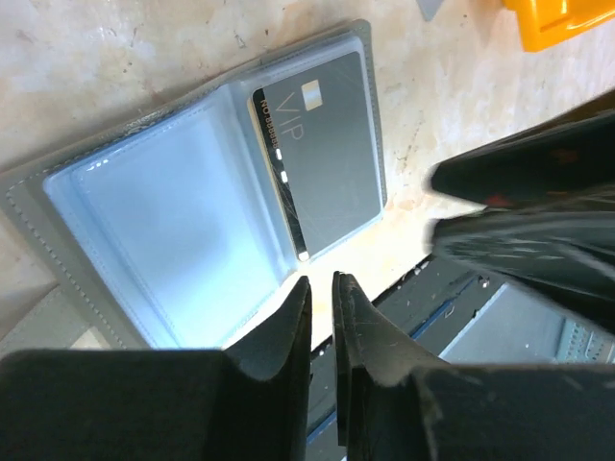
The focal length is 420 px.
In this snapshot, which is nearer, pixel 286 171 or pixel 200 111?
pixel 200 111

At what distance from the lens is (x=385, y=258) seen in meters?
0.277

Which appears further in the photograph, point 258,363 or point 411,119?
point 411,119

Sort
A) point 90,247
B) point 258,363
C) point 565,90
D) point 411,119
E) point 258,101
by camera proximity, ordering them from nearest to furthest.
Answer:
1. point 258,363
2. point 90,247
3. point 258,101
4. point 411,119
5. point 565,90

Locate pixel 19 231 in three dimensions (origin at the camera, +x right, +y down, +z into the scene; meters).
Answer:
(-0.089, 0.000, 0.131)

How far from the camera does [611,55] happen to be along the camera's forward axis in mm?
459

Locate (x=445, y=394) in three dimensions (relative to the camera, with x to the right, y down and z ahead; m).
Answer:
(0.011, 0.014, 0.034)

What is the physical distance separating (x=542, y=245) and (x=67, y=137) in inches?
5.87

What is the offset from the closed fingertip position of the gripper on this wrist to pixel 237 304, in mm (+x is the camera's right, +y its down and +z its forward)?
(-39, 14, 40)

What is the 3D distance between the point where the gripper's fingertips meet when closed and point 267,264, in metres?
0.052

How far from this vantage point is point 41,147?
0.128 meters

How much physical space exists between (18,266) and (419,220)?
0.764ft

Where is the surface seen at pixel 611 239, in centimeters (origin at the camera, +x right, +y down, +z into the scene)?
(8.7, 0.3, 11.3)

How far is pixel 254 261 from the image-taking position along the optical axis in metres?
0.187

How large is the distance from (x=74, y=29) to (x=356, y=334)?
0.118 m

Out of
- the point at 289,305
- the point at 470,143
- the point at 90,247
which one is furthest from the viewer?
the point at 470,143

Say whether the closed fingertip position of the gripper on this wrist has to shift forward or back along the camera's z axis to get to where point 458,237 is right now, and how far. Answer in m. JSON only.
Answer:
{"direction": "back", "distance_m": 0.022}

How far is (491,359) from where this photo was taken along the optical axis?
0.509 meters

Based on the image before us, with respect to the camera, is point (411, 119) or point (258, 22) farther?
point (411, 119)

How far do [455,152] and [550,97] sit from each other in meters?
0.165

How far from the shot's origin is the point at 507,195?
0.149 m

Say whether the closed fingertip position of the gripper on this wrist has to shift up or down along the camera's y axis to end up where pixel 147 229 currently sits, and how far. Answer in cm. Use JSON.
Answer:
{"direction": "up", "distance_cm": 2.0}

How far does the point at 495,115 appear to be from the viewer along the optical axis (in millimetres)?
315

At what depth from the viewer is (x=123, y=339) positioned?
164mm

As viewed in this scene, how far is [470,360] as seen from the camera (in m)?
0.453

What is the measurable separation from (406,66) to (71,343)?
0.206m
